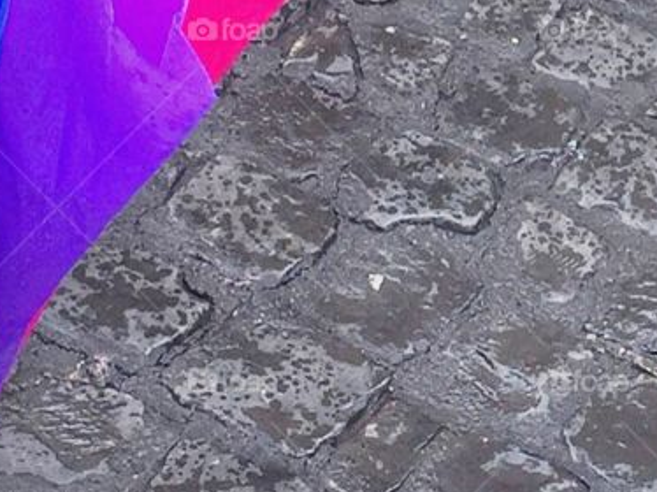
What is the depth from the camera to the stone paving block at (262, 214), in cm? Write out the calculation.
Edges: (170, 217), (337, 218)
True size parallel to the image plane: about 24.0 cm
Size in the image = sqrt((337 - 170)^2 + (218 - 217)^2) = 167 px
Focal length: about 2370 px
Distance from the camera = focal length * true size / size in the image = 2370 * 24.0 / 167 = 340.6 cm
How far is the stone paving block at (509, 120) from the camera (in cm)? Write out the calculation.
Edges: (442, 96), (575, 139)
True size parallel to the image plane: about 21.0 cm
Size in the image = sqrt((575 - 442)^2 + (139 - 96)^2) = 140 px
Distance from the camera = focal length * true size / size in the image = 2370 * 21.0 / 140 = 355.5 cm
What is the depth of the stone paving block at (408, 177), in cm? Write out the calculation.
Edges: (339, 184), (496, 191)
True size parallel to the image plane: about 22.9 cm
Size in the image = sqrt((496 - 339)^2 + (191 - 184)^2) = 157 px
Distance from the camera = focal length * true size / size in the image = 2370 * 22.9 / 157 = 345.7 cm
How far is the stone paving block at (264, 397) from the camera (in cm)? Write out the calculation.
Edges: (196, 345), (353, 419)
True size parallel to the image plane: about 23.5 cm
Size in the image = sqrt((353 - 196)^2 + (419 - 345)^2) = 174 px
Distance from the camera = focal length * true size / size in the image = 2370 * 23.5 / 174 = 320.1 cm
